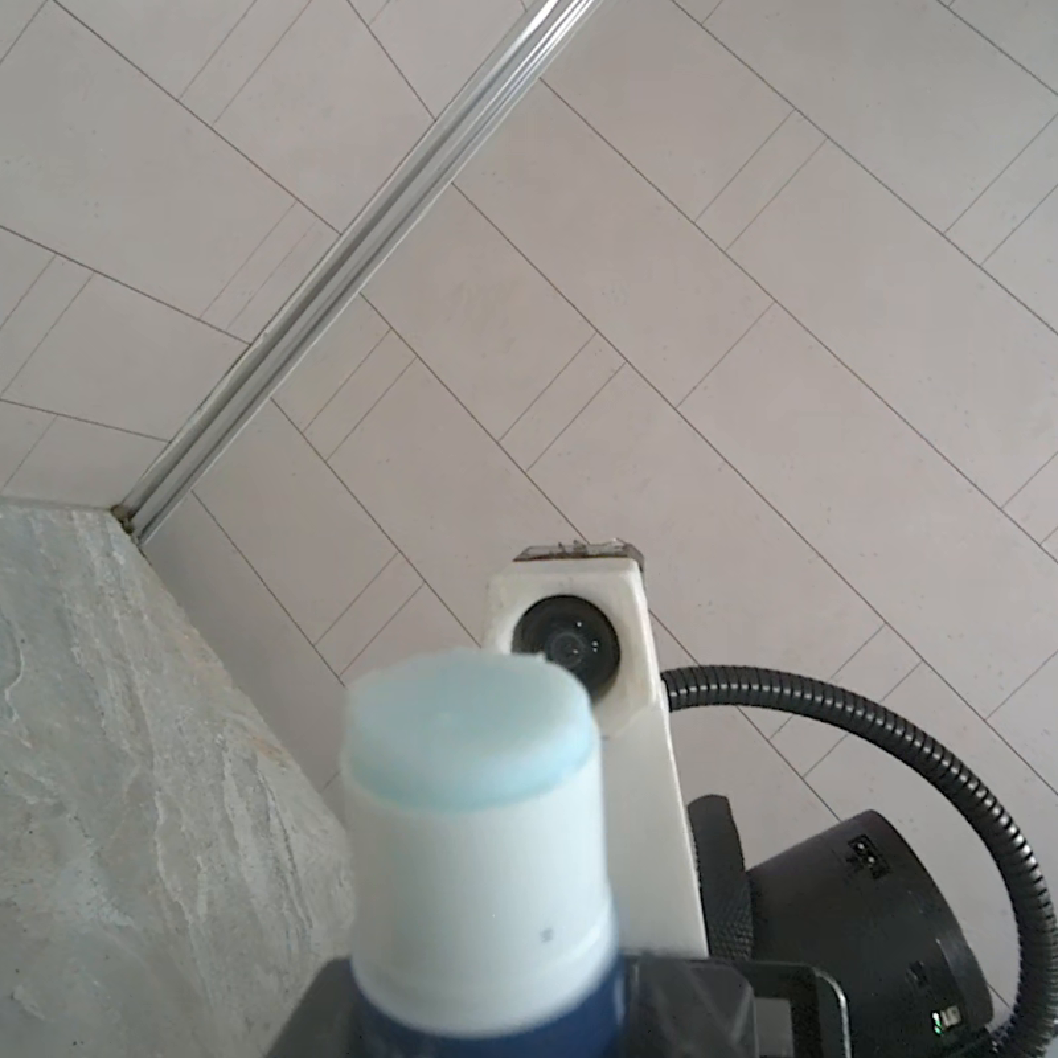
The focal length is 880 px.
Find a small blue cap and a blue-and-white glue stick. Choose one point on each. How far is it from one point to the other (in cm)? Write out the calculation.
Small blue cap: pixel (470, 730), depth ≈ 7.0 cm
Blue-and-white glue stick: pixel (487, 967), depth ≈ 6.9 cm
Gap across the image ≈ 1.7 cm
Depth gap = 7.0 - 6.9 = 0.1 cm
Total distance = sqrt(gap across the image^2 + depth gap^2) = sqrt(1.7^2 + 0.1^2) = 1.7 cm
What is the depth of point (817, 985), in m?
0.178
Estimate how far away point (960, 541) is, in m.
0.701
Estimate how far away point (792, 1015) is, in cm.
17.7
